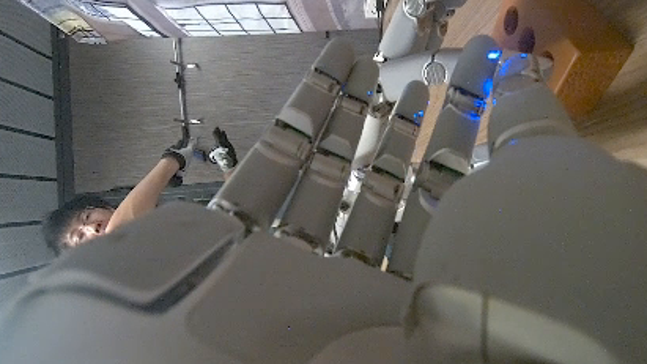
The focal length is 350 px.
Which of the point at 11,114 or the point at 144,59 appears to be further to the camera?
the point at 144,59

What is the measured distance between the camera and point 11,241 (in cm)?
194.8

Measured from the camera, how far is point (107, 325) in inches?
2.23

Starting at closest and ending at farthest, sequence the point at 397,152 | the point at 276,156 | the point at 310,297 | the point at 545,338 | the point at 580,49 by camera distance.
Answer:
the point at 545,338, the point at 310,297, the point at 276,156, the point at 397,152, the point at 580,49

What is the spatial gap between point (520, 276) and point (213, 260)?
53mm

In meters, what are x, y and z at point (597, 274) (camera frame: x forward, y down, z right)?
(0.046, 0.012, 0.040)

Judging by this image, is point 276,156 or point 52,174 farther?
point 52,174

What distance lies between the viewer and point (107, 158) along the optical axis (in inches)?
88.34

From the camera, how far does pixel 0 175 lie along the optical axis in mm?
1840

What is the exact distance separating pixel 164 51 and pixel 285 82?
28.46 inches

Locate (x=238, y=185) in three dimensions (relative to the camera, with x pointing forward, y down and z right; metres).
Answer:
(0.103, 0.001, -0.023)

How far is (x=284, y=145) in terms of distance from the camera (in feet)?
0.382

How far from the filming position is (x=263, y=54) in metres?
2.212

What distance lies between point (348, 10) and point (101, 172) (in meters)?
1.870

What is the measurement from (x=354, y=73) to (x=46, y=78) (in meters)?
2.522

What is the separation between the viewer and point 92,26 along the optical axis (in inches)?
42.77

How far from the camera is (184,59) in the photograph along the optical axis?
223.0cm

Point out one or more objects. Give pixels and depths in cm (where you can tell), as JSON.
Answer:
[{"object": "block", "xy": [567, 29], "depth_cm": 20.7}, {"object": "person", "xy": [99, 215]}]
